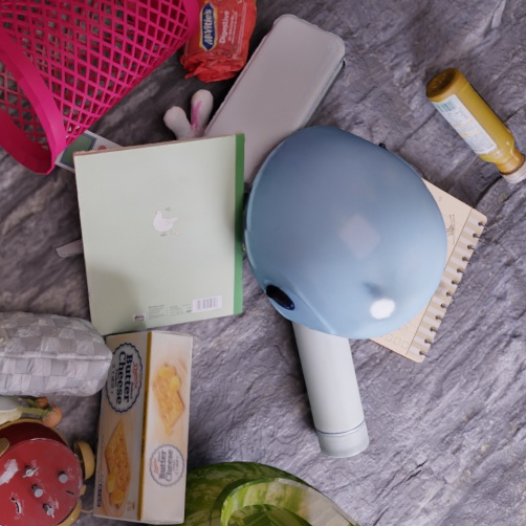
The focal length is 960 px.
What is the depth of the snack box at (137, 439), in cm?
108.1
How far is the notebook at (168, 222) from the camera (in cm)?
106.5
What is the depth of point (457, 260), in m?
1.28
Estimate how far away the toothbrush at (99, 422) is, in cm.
114.2
